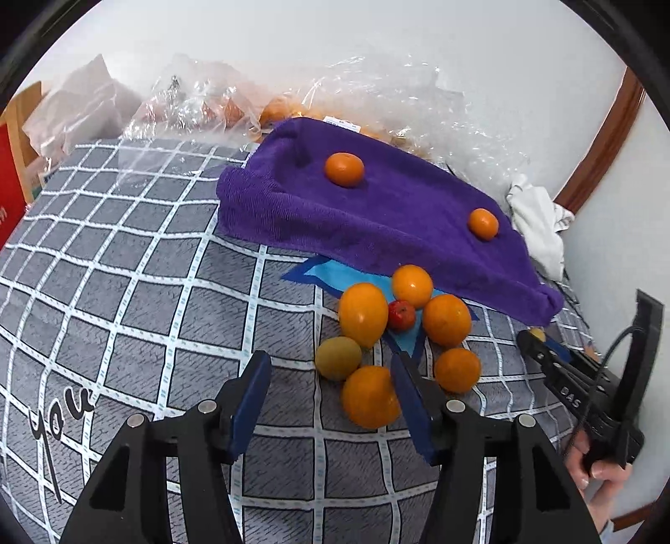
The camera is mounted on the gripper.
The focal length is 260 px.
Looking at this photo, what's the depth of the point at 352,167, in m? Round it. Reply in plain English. Relative to the camera, the point at 352,167 sits at a depth of 0.24 m.
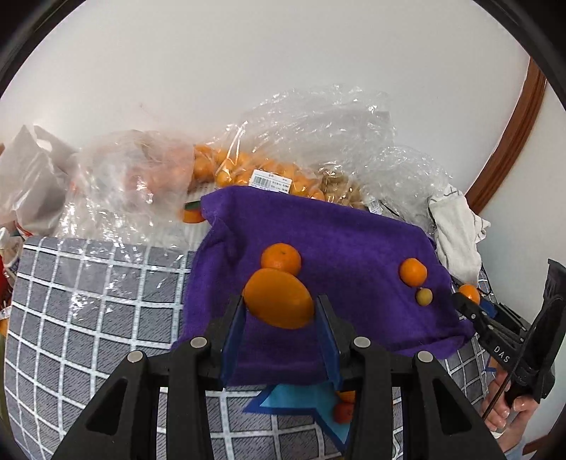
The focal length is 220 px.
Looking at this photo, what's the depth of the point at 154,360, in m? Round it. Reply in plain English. Relative to the camera, the point at 154,360 sits at a depth of 0.07 m.
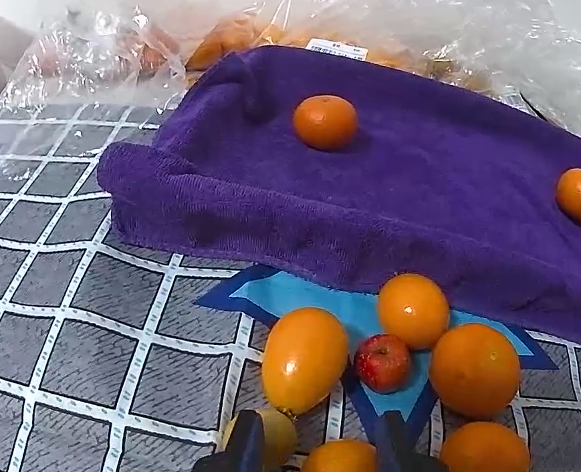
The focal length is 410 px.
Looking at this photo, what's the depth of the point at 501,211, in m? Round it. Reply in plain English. Relative to the camera, the point at 501,211 sits at a depth of 0.25 m.
